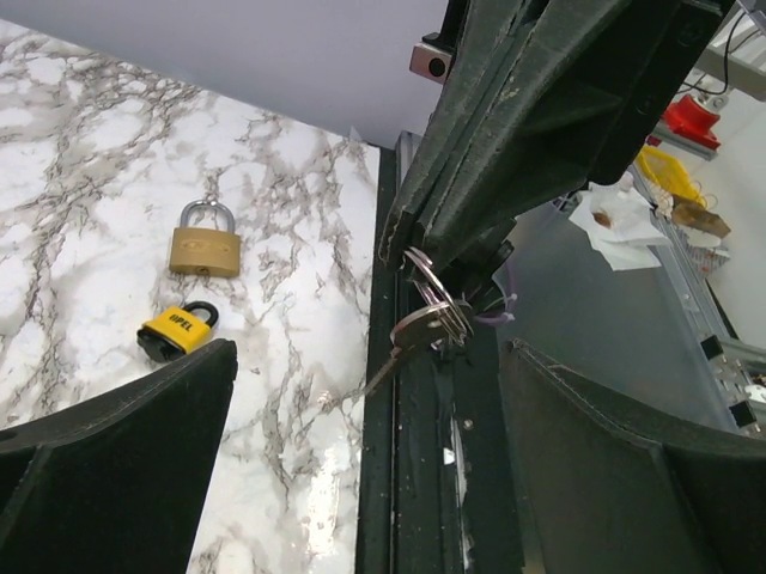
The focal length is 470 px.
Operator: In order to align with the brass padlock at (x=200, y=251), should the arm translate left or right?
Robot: Left.
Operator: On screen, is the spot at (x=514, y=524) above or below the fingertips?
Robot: Below.
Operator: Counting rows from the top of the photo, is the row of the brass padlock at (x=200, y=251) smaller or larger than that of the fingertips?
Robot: Smaller.
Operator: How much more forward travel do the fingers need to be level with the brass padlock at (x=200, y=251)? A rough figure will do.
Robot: 0.25 meters.
